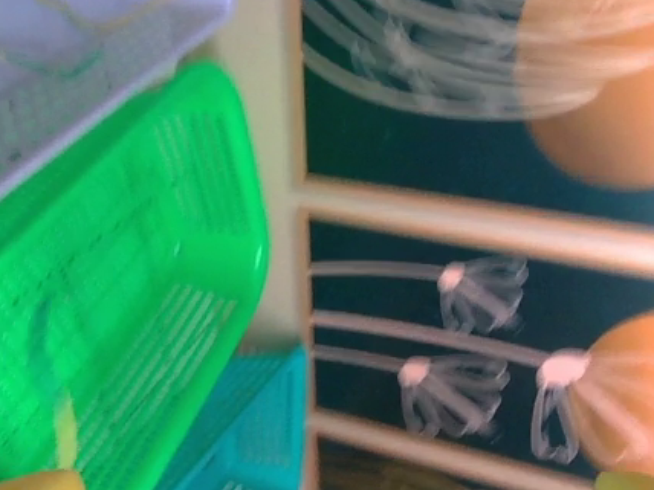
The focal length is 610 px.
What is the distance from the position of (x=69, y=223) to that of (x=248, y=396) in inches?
11.18

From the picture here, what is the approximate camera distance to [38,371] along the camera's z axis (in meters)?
0.473

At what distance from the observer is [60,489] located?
8.5 cm

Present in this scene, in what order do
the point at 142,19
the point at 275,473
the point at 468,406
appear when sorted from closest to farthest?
the point at 142,19, the point at 468,406, the point at 275,473

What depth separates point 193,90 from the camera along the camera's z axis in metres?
0.475

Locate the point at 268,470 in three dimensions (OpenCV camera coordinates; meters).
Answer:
(-0.084, 0.322, 0.842)

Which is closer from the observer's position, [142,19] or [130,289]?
[142,19]

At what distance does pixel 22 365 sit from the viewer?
457 mm

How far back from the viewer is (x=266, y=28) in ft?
1.907

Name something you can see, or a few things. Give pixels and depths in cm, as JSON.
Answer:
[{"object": "lavender basket", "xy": [43, 124], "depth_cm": 36.9}]

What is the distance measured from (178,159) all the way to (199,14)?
13.0 cm

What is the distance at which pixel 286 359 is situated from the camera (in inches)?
28.67

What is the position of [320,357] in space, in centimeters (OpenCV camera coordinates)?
(-0.9, 14.6, 77.3)

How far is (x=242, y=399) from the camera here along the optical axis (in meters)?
0.656

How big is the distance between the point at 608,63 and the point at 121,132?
37.9 cm

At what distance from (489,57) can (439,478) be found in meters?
0.555

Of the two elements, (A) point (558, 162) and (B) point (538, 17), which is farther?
(A) point (558, 162)

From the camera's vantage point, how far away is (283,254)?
2.327 ft
